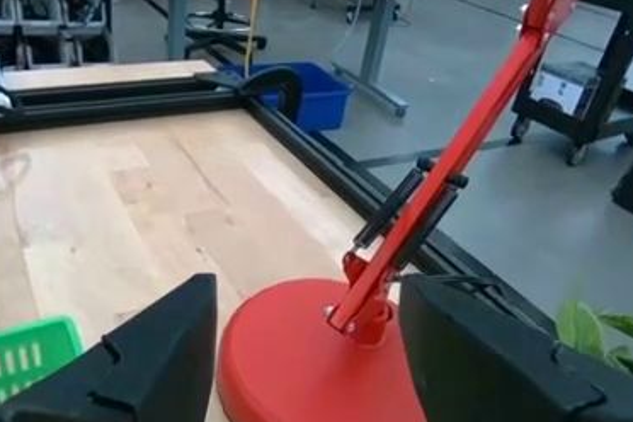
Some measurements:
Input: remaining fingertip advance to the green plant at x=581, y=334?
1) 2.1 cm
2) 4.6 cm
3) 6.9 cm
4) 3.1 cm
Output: 3)
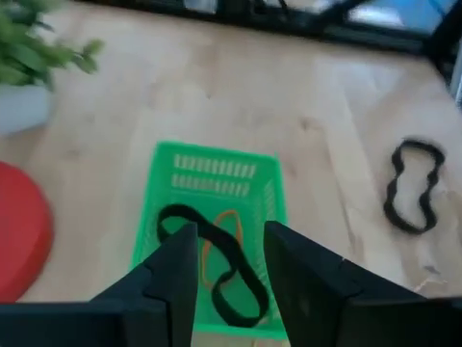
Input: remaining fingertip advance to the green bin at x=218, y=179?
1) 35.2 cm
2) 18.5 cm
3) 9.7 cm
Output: 2)
